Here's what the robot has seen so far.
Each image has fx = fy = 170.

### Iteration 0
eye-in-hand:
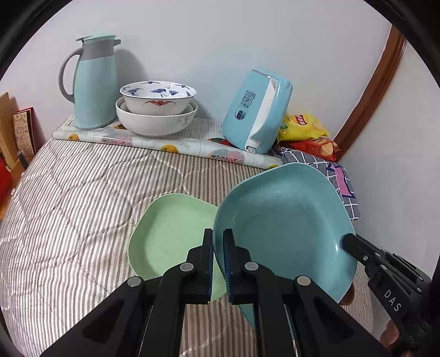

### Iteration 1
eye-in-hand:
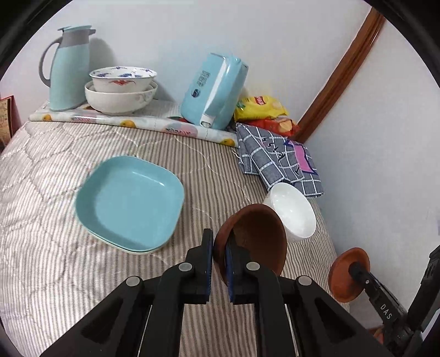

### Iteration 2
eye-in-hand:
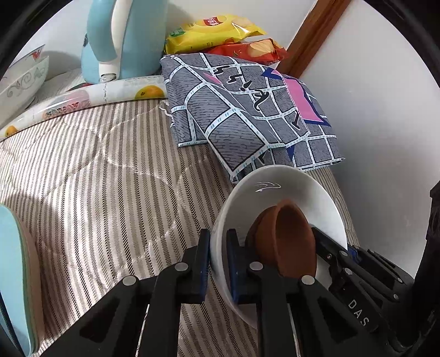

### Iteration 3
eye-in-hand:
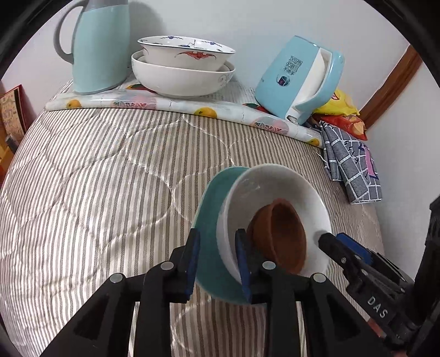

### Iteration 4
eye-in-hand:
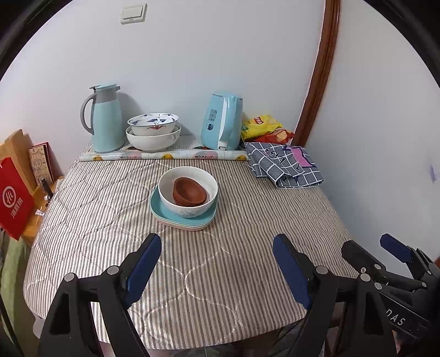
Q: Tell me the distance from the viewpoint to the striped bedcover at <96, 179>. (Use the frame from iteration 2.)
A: It's about 13 cm away.
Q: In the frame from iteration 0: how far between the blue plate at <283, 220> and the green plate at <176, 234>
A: About 15 cm.
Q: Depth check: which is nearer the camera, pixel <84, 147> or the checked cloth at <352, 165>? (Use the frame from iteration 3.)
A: That's pixel <84, 147>.
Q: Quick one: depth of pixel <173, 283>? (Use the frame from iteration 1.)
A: Roughly 6 cm from the viewpoint.
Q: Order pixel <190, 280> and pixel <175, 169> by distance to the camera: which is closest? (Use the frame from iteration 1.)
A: Pixel <190, 280> is closer.
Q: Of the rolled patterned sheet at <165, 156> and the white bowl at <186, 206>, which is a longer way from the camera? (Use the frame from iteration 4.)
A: The rolled patterned sheet is the farther one.
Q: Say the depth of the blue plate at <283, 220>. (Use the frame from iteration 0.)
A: That's 15 cm.
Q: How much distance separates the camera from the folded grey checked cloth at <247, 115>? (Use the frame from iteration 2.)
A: 13 cm or so.
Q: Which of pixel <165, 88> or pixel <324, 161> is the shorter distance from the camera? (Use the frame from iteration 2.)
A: The nearer one is pixel <165, 88>.
